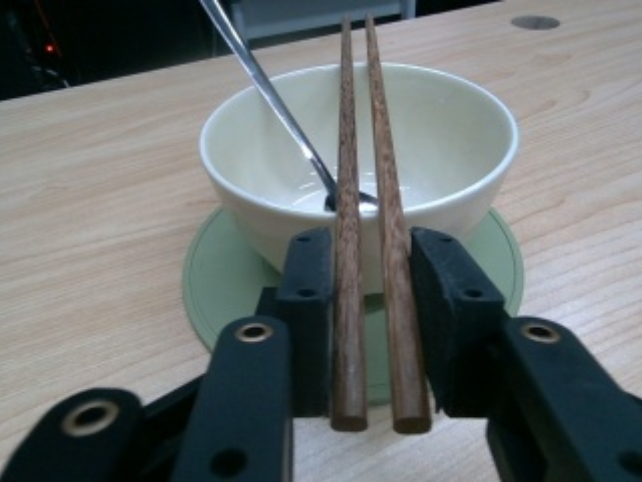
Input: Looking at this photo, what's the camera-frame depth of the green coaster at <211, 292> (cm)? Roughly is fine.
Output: 20 centimetres.
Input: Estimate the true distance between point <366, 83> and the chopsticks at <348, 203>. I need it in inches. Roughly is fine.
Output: 5 inches.
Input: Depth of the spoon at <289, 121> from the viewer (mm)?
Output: 199 millimetres.
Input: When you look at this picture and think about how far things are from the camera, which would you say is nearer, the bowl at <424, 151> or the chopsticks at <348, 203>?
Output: The chopsticks.
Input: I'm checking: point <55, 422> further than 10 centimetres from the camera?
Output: No.
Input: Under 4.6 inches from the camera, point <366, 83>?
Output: No.
